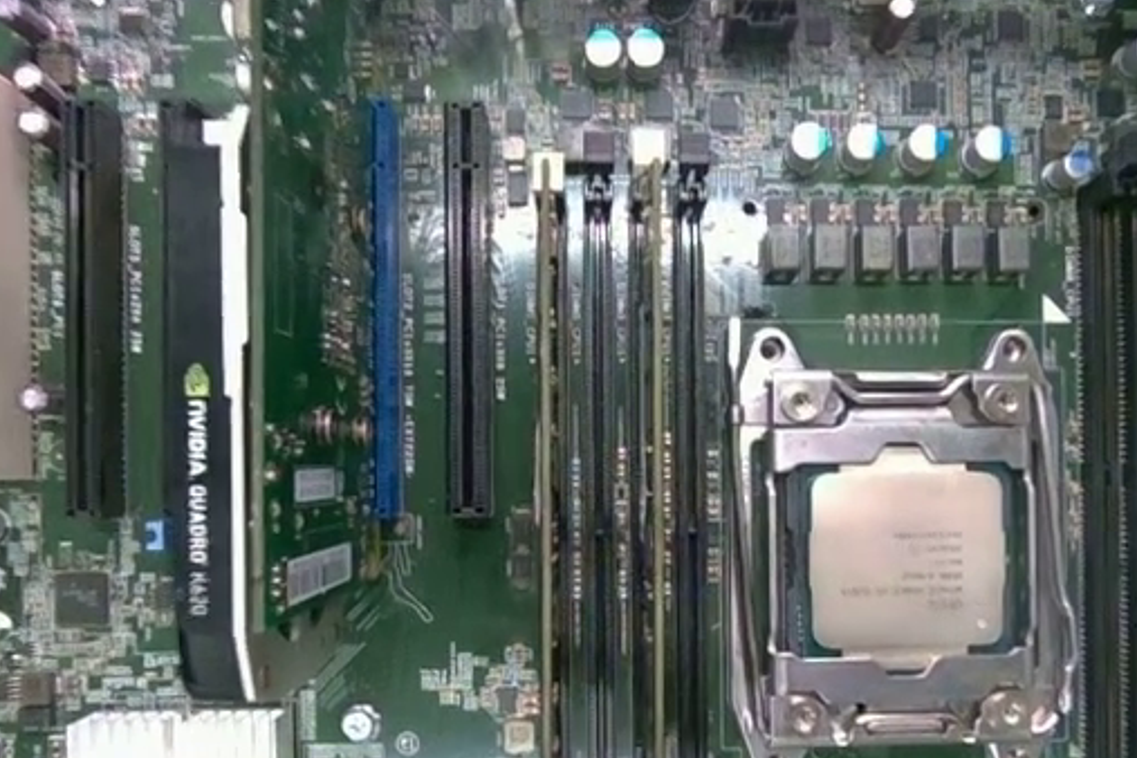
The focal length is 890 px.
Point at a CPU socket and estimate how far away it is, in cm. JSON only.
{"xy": [902, 561], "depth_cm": 19.5}
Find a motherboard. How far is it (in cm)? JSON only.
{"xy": [478, 664], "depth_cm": 19.8}
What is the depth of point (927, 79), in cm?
20.3
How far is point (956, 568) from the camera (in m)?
0.195
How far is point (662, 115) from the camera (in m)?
0.200
